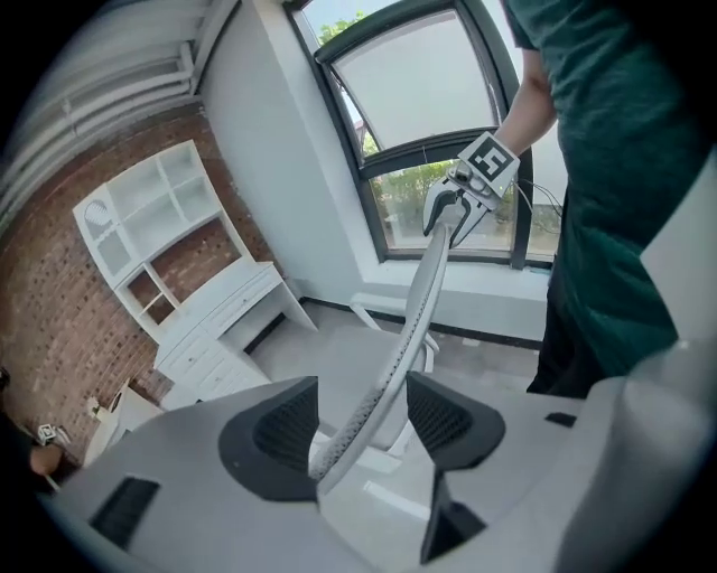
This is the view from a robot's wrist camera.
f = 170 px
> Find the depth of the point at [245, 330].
Roughly 152 centimetres from the viewpoint.
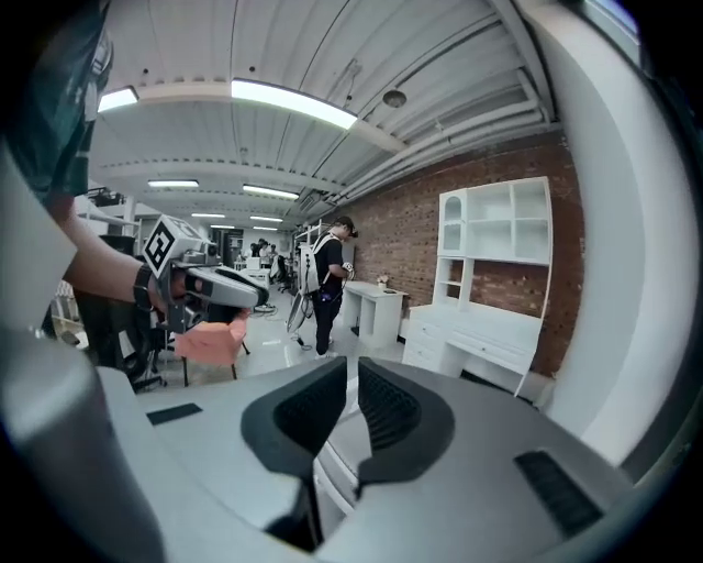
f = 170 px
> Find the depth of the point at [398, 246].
Roughly 247 centimetres from the viewpoint.
